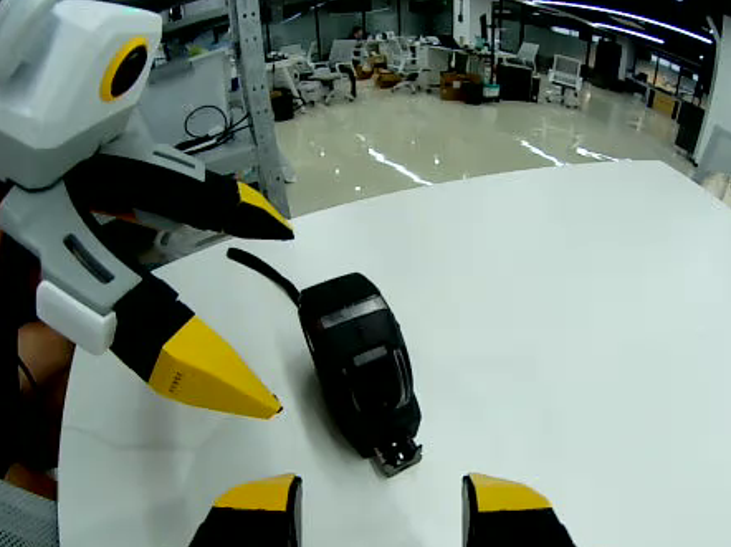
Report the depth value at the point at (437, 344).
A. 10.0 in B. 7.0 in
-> A.
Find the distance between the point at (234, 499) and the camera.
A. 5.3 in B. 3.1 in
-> B.
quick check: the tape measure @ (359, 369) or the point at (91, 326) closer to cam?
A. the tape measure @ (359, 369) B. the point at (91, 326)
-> B.
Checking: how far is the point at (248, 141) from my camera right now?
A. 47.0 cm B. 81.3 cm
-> B.
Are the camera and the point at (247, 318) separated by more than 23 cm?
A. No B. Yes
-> B.
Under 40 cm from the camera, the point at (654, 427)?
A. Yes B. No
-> A.
